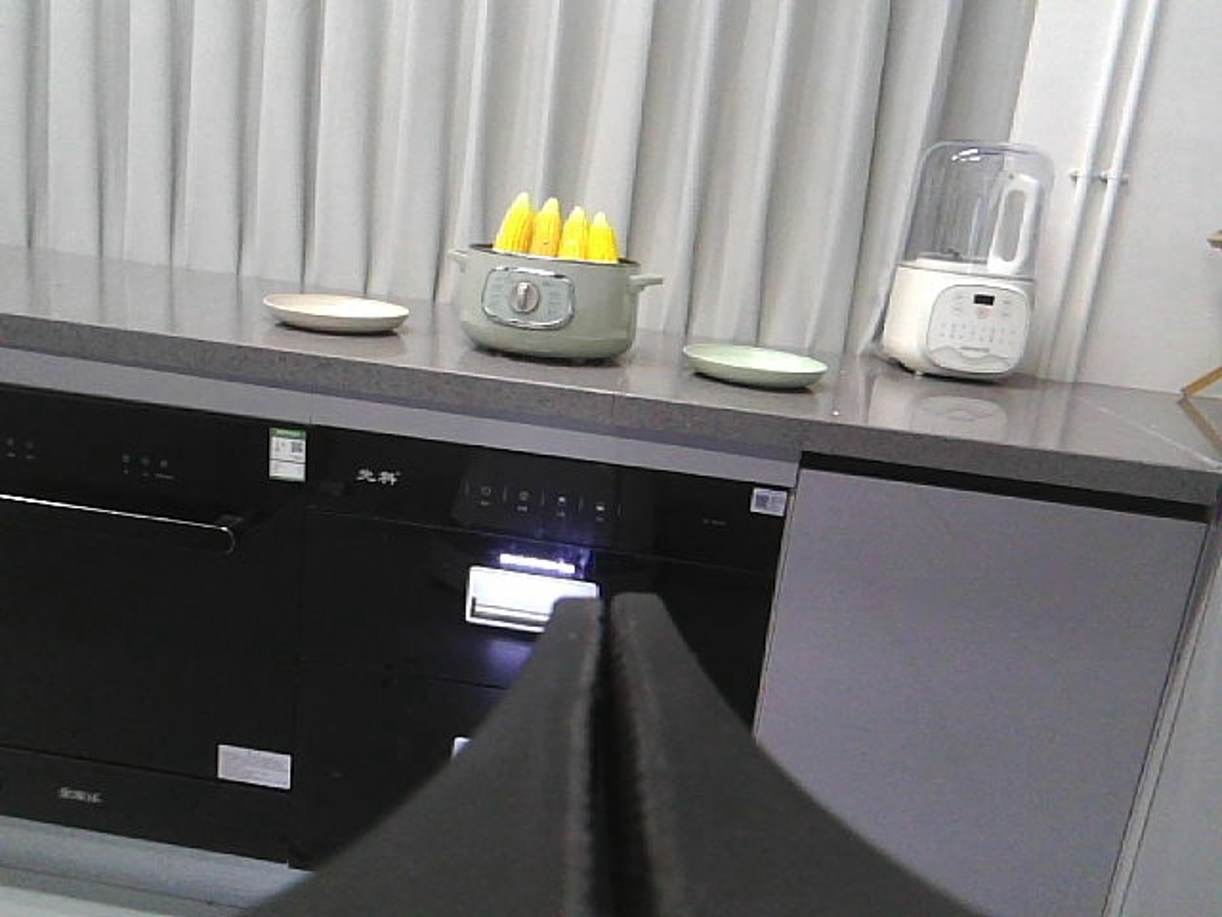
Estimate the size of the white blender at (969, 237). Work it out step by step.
True span ≈ 35.3 cm
Edges: (950, 374), (983, 143)
Span in the image = √((983 − 950)² + (374 − 143)²) = 233 px
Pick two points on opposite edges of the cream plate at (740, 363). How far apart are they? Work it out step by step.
True span ≈ 17.3 cm
Edges: (687, 355), (819, 376)
Span in the image = √((819 − 687)² + (376 − 355)²) = 134 px
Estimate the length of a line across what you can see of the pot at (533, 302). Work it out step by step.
True span ≈ 23.9 cm
Edges: (456, 294), (635, 314)
Span in the image = √((635 − 456)² + (314 − 294)²) = 180 px
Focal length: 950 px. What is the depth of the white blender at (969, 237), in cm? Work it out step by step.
Depth = focal length × true span / span in the image = 950 × 35.3 / 233 = 143.9 cm
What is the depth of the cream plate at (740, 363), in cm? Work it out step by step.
Depth = focal length × true span / span in the image = 950 × 17.3 / 134 = 122.6 cm
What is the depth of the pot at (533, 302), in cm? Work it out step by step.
Depth = focal length × true span / span in the image = 950 × 23.9 / 180 = 126.1 cm
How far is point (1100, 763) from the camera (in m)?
1.160
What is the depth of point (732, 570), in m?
1.156
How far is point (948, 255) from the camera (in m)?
1.552
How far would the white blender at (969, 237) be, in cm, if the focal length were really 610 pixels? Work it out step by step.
Depth = focal length × true span / span in the image = 610 × 35.3 / 233 = 92.4 cm
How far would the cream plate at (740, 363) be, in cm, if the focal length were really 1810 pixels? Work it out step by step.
Depth = focal length × true span / span in the image = 1810 × 17.3 / 134 = 233.7 cm
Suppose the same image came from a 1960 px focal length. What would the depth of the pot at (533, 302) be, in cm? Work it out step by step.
Depth = focal length × true span / span in the image = 1960 × 23.9 / 180 = 260.2 cm
